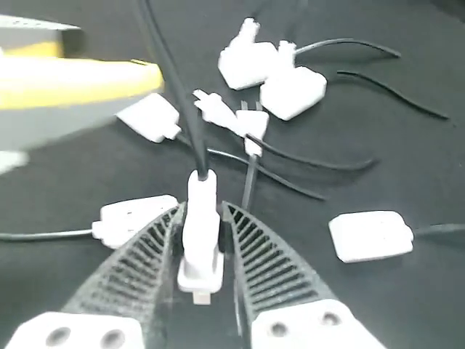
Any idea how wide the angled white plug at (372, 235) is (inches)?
1.3 in.
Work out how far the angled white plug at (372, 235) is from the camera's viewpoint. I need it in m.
0.233 m.
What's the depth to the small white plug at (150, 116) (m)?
0.258 m.
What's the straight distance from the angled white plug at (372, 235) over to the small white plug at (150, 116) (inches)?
7.3 in.
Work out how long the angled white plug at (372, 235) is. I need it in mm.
55 mm.
